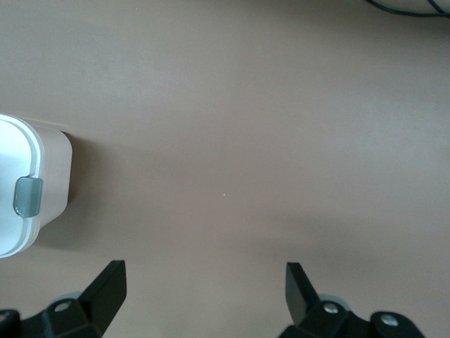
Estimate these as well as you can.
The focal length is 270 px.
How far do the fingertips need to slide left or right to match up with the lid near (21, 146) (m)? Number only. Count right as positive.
-0.314
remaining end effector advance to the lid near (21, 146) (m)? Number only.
0.279
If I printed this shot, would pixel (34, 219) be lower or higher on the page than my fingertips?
higher
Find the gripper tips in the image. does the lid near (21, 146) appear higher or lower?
higher
